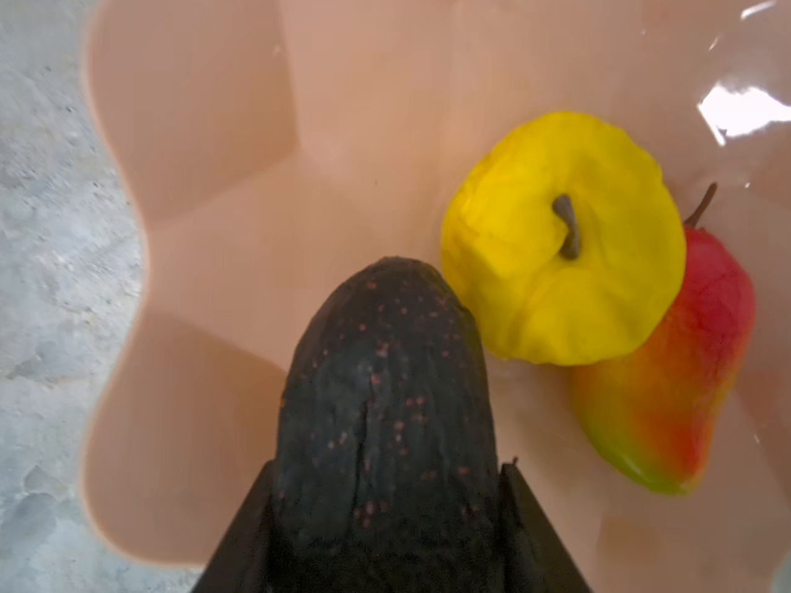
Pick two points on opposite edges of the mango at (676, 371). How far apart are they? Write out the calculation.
Actual size ≈ 7.7 cm
Opposite edges: (608, 461), (749, 277)
Size in the image = √((749 − 608)² + (461 − 277)²) = 232 px
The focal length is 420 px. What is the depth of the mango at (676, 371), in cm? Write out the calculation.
Depth = focal length × actual size / size in the image = 420 × 7.7 / 232 = 13.9 cm
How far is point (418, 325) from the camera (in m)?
0.084
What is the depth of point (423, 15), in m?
0.145
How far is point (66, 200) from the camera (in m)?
0.154
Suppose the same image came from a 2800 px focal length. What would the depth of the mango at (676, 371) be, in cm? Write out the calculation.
Depth = focal length × actual size / size in the image = 2800 × 7.7 / 232 = 92.9 cm
